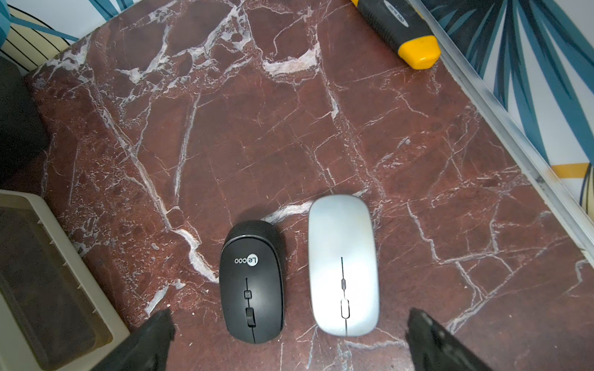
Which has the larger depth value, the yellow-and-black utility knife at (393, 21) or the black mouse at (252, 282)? I think the yellow-and-black utility knife.
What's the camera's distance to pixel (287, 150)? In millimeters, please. It's about 253 mm away.
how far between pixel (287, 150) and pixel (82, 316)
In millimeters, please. Somewhere around 243 mm.
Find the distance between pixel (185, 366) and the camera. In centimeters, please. It's about 23 cm away.
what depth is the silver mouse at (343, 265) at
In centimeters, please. About 20 cm.
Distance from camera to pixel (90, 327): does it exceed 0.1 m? Yes
